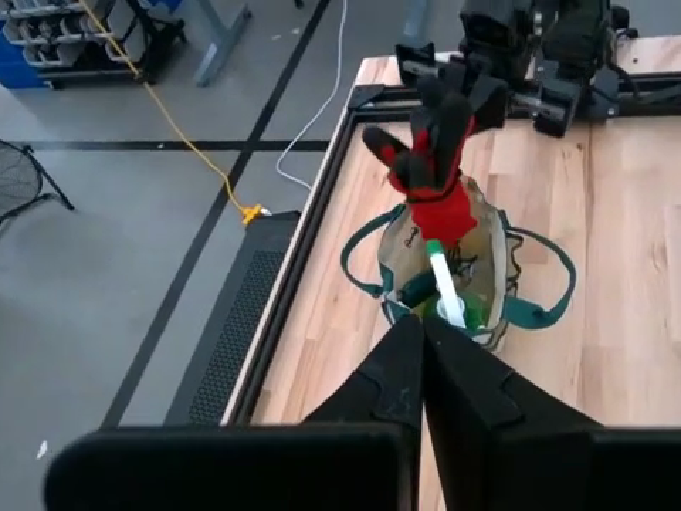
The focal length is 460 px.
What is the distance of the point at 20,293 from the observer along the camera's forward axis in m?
2.207

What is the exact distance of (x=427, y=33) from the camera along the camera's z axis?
7.622 ft

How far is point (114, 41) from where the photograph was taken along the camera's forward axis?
8.400 feet

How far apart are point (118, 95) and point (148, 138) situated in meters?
0.569

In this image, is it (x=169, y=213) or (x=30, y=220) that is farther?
(x=30, y=220)

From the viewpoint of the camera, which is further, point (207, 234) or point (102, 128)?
point (102, 128)

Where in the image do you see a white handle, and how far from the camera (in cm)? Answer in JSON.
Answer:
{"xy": [446, 284], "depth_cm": 42.4}

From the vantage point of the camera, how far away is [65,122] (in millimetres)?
2929

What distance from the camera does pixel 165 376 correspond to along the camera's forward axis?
1.699 meters

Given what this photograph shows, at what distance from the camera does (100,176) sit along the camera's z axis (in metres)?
2.521

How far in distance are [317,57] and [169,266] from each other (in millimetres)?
1373

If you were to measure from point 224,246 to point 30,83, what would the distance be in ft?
7.679

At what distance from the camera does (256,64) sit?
8.732 ft

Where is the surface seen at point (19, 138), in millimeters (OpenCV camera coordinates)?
(-1972, -721, 2999)

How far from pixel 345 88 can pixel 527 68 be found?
1995mm

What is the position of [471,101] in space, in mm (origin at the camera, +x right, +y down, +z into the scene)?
(121, -141, 413)

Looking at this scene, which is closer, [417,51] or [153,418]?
[417,51]

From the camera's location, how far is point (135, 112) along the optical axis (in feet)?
9.055
